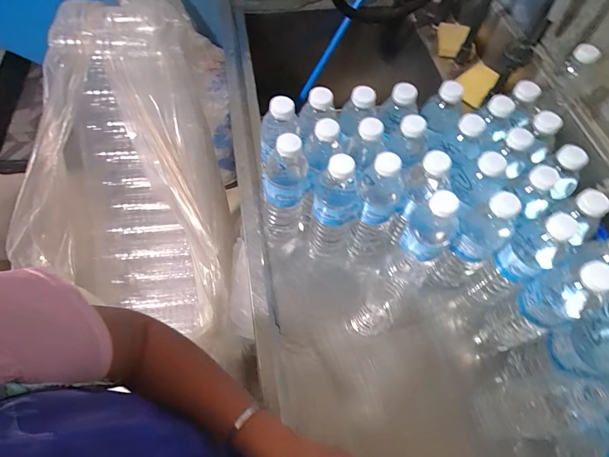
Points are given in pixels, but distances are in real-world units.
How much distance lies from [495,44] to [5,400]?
3.505 ft

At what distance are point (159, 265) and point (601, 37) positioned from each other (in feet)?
3.308

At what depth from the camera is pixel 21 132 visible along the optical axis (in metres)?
1.834

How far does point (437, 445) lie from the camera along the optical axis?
587mm

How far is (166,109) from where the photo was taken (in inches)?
28.90

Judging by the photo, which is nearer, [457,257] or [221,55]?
[457,257]

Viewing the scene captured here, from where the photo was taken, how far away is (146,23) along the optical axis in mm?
677

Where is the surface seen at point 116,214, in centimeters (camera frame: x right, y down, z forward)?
(-42.2, -3.1, 83.2)

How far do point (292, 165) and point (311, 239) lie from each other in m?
0.173

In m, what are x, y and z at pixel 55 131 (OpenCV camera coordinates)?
(-0.398, -0.155, 0.591)

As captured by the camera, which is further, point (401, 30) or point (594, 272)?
point (401, 30)

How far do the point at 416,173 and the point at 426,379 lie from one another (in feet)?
1.131

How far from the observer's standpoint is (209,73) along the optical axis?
4.105 ft

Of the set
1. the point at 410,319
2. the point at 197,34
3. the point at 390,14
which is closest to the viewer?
the point at 410,319

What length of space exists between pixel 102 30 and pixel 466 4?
82.5 centimetres

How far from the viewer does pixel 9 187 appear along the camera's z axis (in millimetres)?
1714

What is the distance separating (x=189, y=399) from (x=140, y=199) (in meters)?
0.578

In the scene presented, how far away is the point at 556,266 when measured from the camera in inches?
18.03

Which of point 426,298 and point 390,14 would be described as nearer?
point 426,298

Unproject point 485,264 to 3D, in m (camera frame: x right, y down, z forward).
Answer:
(0.255, 0.050, 0.522)

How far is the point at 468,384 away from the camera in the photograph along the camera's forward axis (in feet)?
1.887

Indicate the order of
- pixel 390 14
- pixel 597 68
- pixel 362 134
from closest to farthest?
1. pixel 362 134
2. pixel 597 68
3. pixel 390 14

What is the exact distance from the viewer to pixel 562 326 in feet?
1.418
